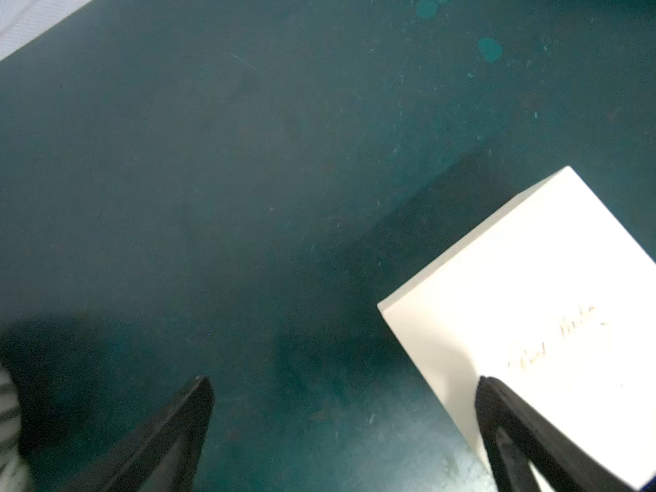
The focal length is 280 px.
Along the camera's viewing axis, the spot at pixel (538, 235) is four inches out.
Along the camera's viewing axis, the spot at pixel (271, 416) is five inches out.
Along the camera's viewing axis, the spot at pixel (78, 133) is seven inches out.
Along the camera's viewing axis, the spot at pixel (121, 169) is six inches out.
